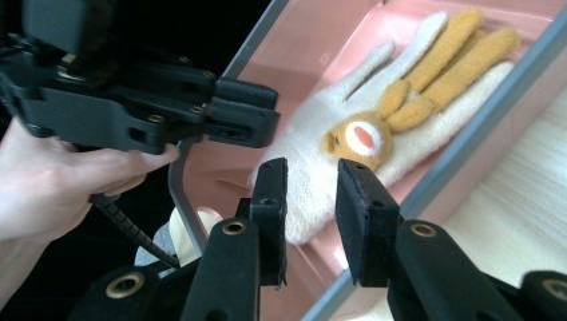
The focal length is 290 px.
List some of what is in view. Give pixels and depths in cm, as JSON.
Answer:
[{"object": "glove", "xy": [321, 134], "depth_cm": 22.0}]

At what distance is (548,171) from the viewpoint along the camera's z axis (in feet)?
0.536

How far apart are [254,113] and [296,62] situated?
5.34 inches

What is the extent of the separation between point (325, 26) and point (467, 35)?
12.5 centimetres

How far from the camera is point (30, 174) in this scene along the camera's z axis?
5.97 inches

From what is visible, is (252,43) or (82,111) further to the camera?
(252,43)

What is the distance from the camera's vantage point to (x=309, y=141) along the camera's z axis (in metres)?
0.228

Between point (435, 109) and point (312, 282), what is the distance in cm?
15.6

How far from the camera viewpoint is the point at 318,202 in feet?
0.700

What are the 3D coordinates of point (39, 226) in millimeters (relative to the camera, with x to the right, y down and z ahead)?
(-141, 38, 167)

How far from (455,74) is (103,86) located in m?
0.204

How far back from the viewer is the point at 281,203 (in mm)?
73

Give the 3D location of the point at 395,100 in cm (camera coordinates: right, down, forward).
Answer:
(7.4, -3.9, 19.2)

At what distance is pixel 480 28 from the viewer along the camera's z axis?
0.206 meters

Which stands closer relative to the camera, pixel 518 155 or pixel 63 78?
pixel 63 78

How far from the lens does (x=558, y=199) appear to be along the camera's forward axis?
0.516 feet

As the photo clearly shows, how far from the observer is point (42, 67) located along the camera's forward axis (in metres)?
0.136

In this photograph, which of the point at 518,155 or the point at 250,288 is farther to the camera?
the point at 518,155
